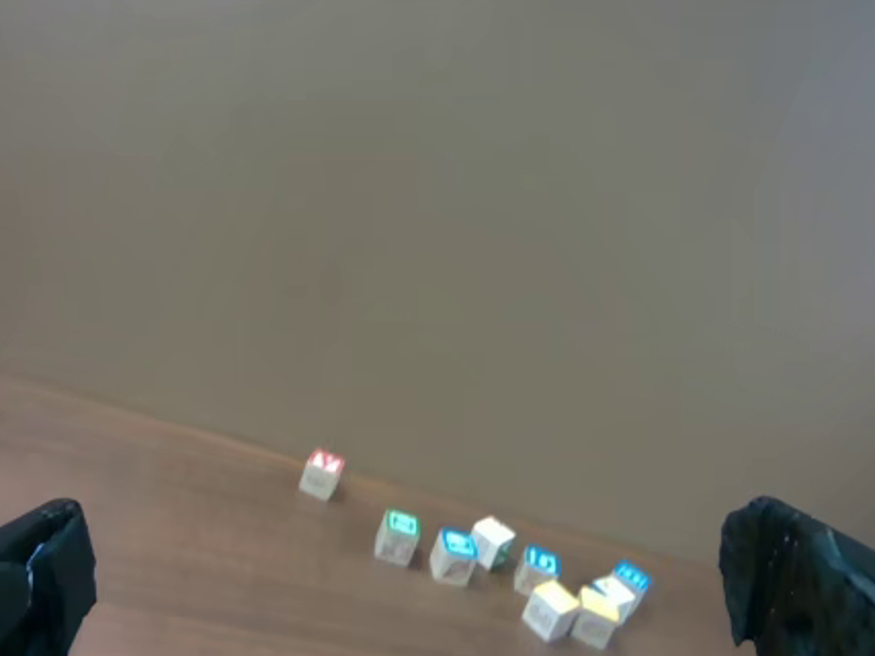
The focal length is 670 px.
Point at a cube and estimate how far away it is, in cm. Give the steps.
Position in the image: (552, 607)
Edges: (531, 591), (569, 629)
Apparent size = √((569 - 531)² + (629 - 591)²) = 54 px
Actual size ≈ 4.2 cm
Depth = focal length × actual size / apparent size = 670 × 4.2 / 54 = 52.1 cm
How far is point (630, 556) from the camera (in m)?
0.71
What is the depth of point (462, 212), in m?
0.62
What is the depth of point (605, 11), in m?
0.58
